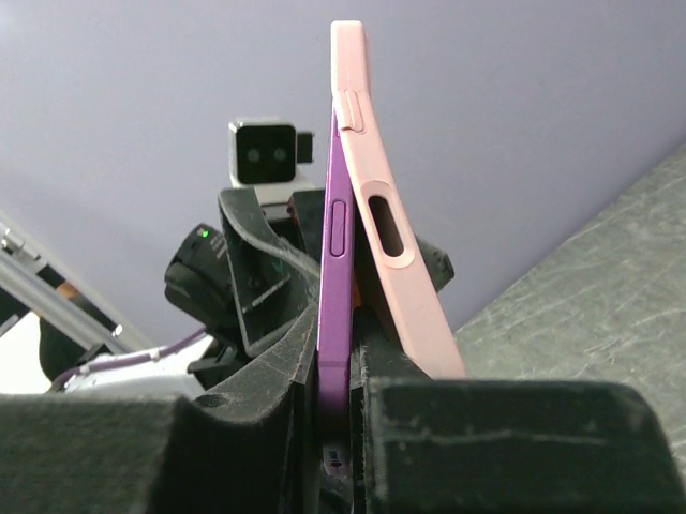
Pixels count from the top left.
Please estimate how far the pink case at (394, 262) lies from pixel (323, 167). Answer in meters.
0.585
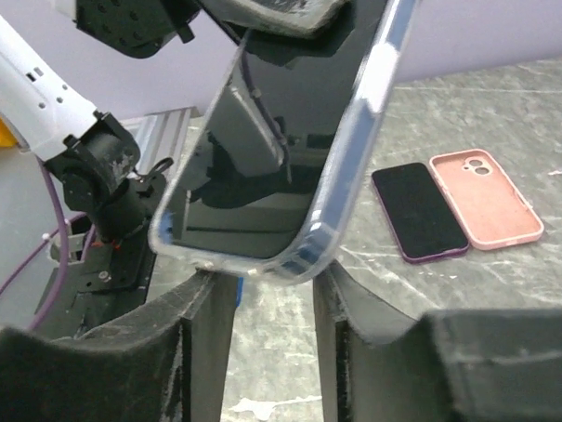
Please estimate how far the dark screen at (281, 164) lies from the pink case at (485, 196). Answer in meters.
0.427
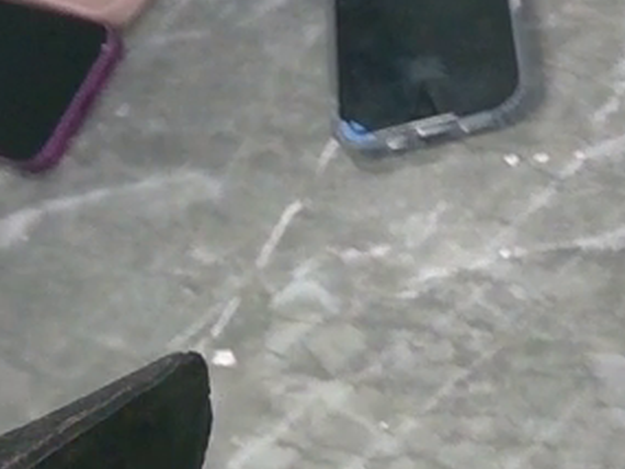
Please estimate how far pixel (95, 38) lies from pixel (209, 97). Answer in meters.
0.065
